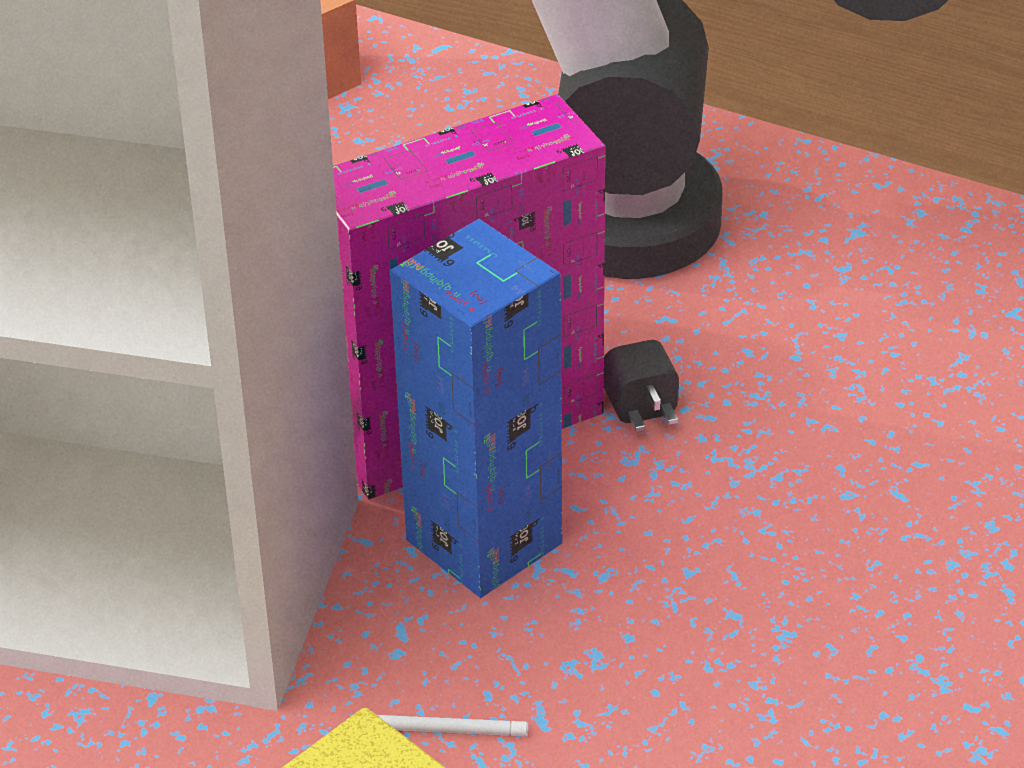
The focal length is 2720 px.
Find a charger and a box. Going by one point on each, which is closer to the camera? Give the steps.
Charger: at (641, 383), depth ≈ 172.9 cm
Box: at (479, 404), depth ≈ 153.5 cm
Compare the depths: 153.5 < 172.9
Closer to the camera: box
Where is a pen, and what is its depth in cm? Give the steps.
Pixel: (457, 725)
Edge pixels: (387, 722), (527, 729)
Span in pixels = √((527 − 387)² + (729 − 722)²) = 140 px
Actual span ≈ 8.0 cm
Depth = focal length × actual span / span in pixels = 2720 × 8.0 / 140 = 155.4 cm
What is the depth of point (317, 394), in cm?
156.3
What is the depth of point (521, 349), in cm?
153.7
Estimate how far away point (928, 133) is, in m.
3.500
